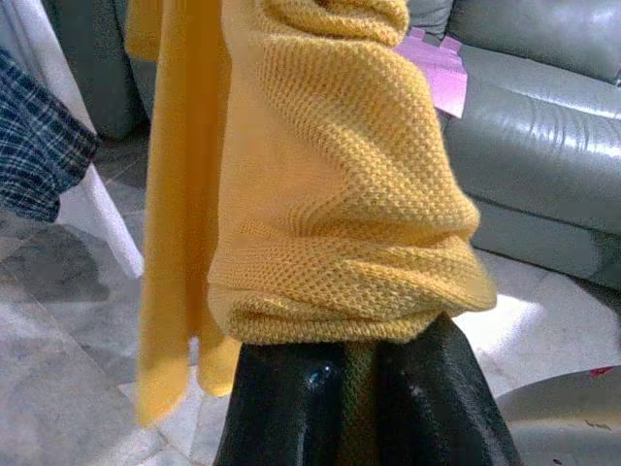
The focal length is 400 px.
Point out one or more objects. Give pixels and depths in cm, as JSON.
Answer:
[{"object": "yellow knit", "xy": [330, 195], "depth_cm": 6.0}]

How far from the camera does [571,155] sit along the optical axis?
84.0 cm

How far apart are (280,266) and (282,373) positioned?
0.63 inches

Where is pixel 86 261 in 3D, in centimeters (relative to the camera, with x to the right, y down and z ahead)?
(-51.9, 6.6, 89.7)

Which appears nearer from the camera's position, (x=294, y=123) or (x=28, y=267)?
(x=294, y=123)

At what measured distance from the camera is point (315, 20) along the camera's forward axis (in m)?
0.061

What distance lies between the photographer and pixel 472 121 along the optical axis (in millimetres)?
833

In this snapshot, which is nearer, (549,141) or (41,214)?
(41,214)

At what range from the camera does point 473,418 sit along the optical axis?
0.182 feet

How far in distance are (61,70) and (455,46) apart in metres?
1.038

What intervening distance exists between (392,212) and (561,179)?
0.982 meters

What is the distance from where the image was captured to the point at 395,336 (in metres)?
0.060

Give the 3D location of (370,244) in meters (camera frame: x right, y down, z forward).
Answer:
(0.009, 0.002, 0.059)

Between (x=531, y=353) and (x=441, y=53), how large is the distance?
0.803 meters

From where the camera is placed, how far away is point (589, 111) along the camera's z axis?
1009 millimetres

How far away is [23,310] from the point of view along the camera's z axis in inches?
31.46

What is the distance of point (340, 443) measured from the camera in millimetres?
64

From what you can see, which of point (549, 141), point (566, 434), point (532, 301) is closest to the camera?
point (566, 434)
